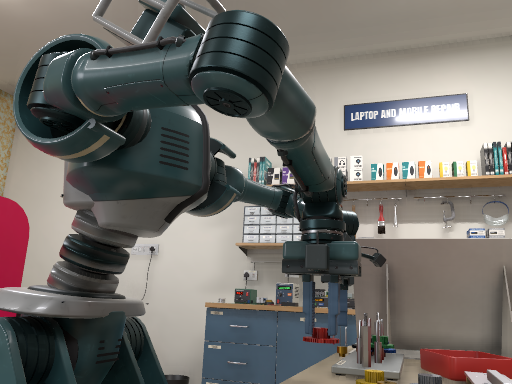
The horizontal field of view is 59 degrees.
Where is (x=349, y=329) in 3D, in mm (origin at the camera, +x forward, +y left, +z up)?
(2703, -562, -827)

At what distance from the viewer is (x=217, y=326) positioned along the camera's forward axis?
2975mm

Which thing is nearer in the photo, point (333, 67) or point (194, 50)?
point (194, 50)

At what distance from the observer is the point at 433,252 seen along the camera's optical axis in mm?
1048

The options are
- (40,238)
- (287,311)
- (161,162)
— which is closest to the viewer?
(161,162)

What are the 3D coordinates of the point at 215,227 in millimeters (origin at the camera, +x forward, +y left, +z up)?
(3792, 342, -299)

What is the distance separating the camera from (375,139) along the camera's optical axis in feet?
11.57

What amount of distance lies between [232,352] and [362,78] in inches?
92.58

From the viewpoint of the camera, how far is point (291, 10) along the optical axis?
3.21m

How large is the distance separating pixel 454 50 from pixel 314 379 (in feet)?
11.44

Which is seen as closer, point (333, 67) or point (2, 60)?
point (333, 67)

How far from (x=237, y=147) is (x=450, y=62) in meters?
1.83

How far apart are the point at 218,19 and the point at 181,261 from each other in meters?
3.52

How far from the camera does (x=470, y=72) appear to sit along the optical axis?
3412mm

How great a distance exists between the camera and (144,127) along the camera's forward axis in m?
0.71

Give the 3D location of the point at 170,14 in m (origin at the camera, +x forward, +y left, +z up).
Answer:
(0.784, 0.149, 0.310)

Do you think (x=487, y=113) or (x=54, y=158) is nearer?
(x=487, y=113)

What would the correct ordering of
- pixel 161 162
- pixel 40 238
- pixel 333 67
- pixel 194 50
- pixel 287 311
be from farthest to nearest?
pixel 40 238 > pixel 333 67 > pixel 287 311 > pixel 161 162 > pixel 194 50

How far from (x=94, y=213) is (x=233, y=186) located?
0.38 metres

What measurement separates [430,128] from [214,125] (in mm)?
1812

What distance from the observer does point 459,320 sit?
3.526 ft

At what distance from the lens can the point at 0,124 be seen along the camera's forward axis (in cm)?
466.7

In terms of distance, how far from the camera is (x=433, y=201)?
128.93 inches
